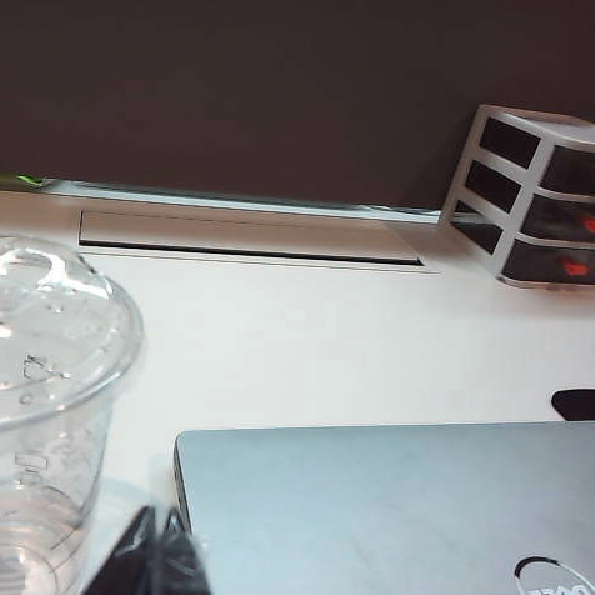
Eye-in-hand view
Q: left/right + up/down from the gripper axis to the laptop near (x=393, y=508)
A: Aligning the claw with the laptop near (x=393, y=508) in the tool frame takes 98 mm right and 153 mm down.
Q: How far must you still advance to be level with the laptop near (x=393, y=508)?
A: Depth-wise, along the approach, the laptop near (x=393, y=508) lies in front of the fingers by 139 mm.
